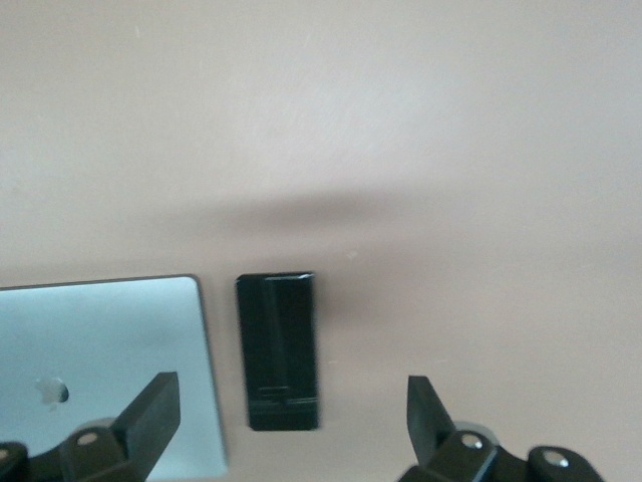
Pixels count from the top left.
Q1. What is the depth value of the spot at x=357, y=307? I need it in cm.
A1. 36.0 cm

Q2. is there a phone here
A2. yes

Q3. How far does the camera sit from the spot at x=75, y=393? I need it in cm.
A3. 37.1 cm

